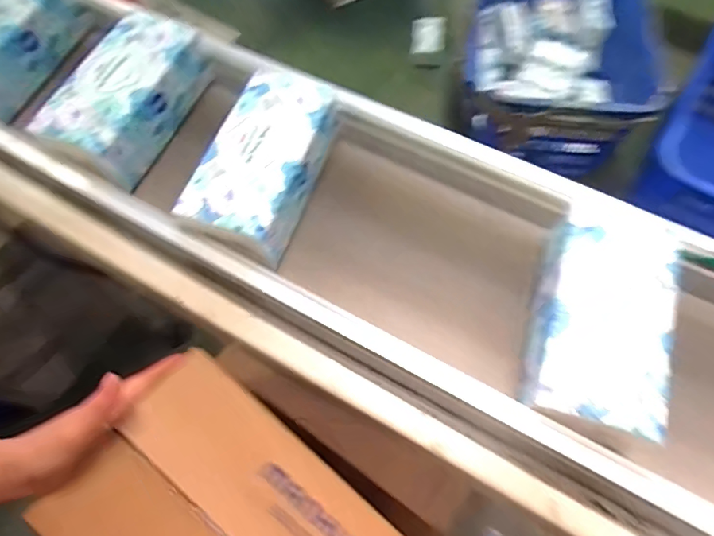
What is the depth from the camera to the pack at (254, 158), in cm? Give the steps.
Opposite edges: (301, 76), (222, 239)
Actual size across the view ≈ 17.4 cm
Size in the image = sqrt((301 - 222)^2 + (239 - 76)^2) = 181 px
Focal length ≈ 480 px
Distance from the camera = focal length * actual size / size in the image = 480 * 17.4 / 181 = 46.1 cm
